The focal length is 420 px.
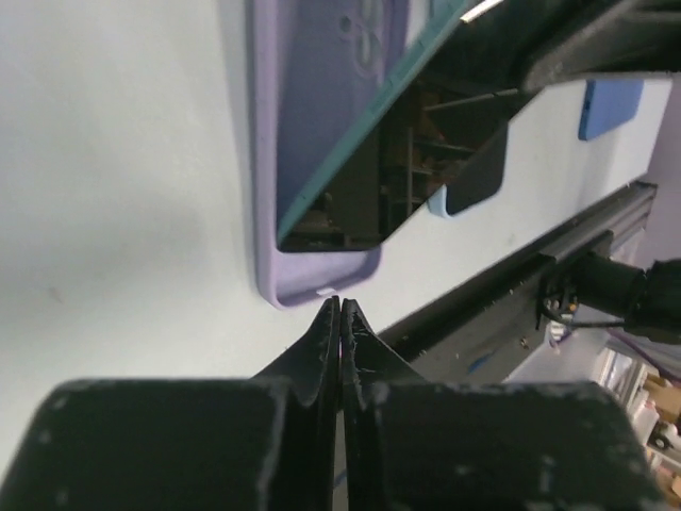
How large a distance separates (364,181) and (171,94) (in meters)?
0.082

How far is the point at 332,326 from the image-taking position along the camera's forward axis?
113mm

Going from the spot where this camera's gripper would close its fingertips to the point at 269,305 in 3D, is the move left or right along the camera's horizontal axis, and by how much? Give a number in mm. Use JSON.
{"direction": "left", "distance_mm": 35}

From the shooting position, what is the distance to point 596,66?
0.152m

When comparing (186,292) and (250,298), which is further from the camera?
(250,298)

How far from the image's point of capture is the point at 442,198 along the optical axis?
0.846ft

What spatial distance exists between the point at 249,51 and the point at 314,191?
0.194ft

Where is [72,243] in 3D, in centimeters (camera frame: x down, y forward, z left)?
(-0.5, 13.8, 9.1)

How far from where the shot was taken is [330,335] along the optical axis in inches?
4.13

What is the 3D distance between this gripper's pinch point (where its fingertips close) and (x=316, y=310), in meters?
0.080

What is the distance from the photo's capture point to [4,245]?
0.411ft

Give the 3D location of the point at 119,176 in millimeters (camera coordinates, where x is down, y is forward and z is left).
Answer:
(-28, 141, 77)

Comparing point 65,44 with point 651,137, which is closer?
point 65,44

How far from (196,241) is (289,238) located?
0.040 meters

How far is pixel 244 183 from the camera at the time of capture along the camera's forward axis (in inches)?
6.86

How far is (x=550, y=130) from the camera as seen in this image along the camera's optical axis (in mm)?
356

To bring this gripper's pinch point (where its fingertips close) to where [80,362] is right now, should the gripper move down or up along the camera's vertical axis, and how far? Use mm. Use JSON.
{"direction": "down", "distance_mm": 20}

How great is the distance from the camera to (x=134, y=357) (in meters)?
0.165

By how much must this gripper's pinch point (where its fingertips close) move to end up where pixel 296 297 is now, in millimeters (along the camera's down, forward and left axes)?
(2, 62, 22)

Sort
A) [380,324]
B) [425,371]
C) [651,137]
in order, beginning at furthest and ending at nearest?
[651,137] → [425,371] → [380,324]

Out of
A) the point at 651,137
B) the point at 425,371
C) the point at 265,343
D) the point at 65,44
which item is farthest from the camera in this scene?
the point at 651,137

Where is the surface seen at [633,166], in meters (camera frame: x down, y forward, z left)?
(-0.126, 0.563, -0.396)

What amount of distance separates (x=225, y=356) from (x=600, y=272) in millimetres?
453

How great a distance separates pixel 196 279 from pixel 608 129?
45.1cm

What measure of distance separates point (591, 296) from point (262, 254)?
44.0cm

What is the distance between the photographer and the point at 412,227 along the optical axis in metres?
0.263

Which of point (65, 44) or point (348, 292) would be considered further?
point (348, 292)
